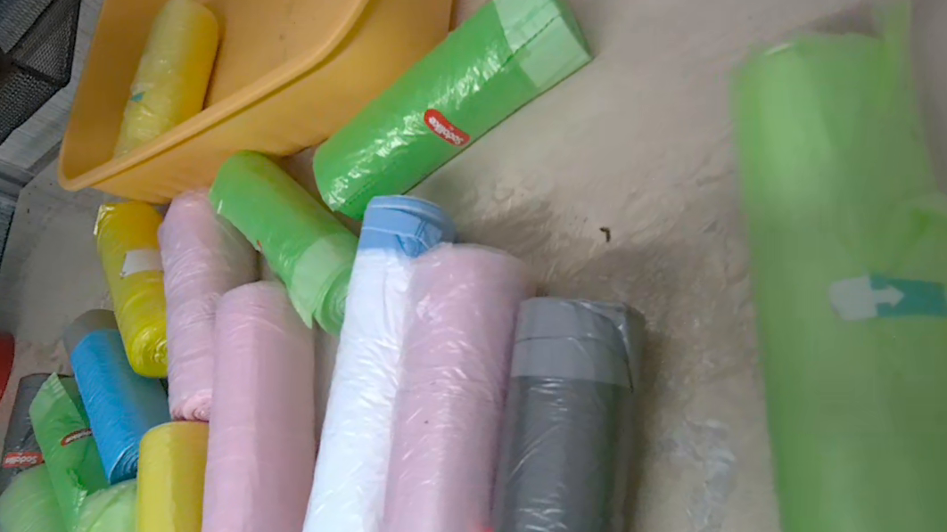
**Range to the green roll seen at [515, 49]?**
26.2 cm

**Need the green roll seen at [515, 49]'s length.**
14.8 cm

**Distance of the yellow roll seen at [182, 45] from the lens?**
48.5 cm

